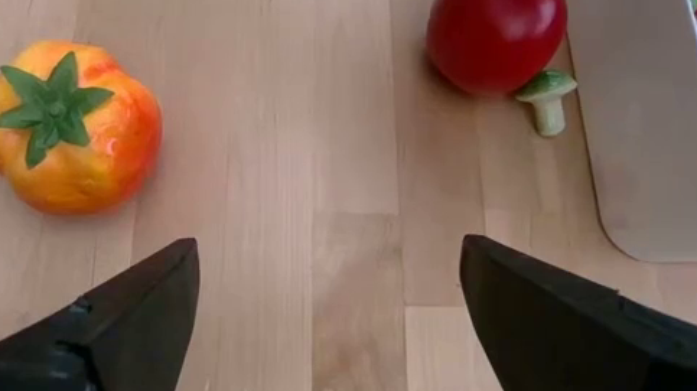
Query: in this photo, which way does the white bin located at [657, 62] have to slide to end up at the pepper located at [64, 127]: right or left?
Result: left
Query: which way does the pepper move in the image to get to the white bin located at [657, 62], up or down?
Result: up
